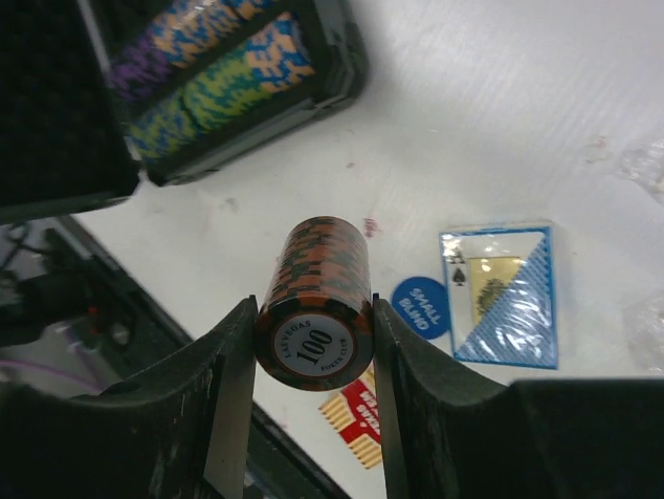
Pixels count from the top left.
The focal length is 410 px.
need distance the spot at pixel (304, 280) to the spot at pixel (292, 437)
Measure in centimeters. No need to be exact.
33 cm.

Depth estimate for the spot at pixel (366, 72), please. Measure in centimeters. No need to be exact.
28 cm.

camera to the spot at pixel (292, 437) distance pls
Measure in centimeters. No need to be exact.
41 cm.

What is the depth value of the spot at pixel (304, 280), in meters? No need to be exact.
0.13 m.

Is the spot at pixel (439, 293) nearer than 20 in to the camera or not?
Yes.

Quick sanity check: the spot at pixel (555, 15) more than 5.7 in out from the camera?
Yes.

